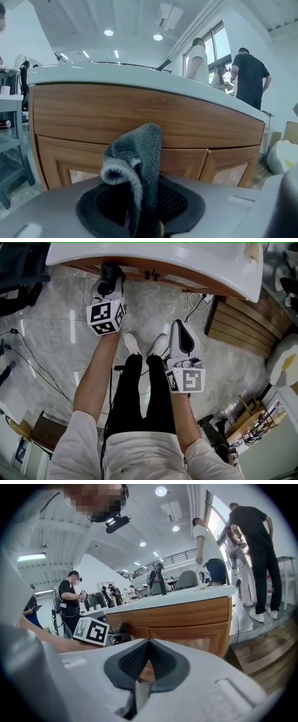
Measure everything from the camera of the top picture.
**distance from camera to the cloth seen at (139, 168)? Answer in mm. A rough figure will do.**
86 mm.

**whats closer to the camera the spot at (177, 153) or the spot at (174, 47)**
The spot at (177, 153).

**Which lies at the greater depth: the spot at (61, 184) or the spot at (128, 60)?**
The spot at (128, 60).

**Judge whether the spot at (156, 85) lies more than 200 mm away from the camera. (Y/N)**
N.

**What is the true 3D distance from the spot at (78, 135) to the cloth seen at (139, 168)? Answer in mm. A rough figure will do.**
85 mm.

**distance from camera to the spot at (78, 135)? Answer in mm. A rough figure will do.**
98 mm.

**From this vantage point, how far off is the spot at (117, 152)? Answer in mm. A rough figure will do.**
100 mm.

